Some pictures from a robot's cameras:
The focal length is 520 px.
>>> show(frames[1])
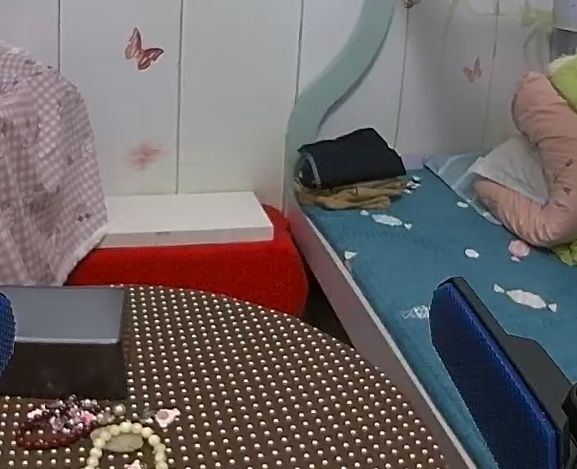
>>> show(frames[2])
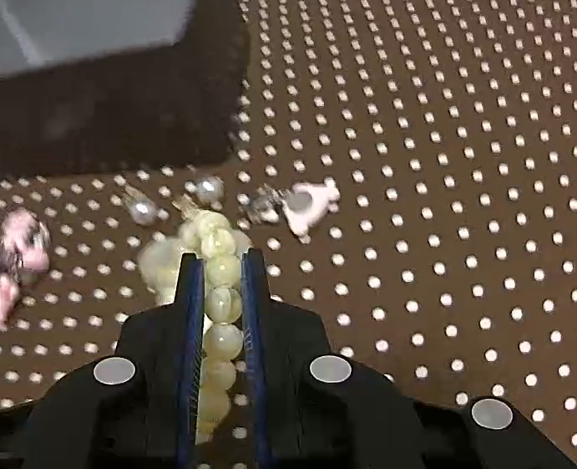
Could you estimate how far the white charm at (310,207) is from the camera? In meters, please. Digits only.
0.20

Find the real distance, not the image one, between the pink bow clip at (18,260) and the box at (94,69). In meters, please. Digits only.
0.10

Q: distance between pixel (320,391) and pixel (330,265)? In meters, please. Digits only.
0.11

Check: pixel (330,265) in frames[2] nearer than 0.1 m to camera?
No.

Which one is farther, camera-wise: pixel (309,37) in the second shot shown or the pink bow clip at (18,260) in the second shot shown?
pixel (309,37) in the second shot shown

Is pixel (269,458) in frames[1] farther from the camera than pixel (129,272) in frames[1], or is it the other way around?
pixel (129,272) in frames[1]

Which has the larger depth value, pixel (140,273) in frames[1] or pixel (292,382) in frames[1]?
pixel (140,273) in frames[1]

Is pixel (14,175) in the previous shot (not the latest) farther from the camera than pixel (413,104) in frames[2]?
Yes.

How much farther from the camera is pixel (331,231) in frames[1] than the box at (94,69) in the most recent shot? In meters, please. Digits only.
1.32

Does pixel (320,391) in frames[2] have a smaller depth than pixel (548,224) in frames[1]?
Yes.

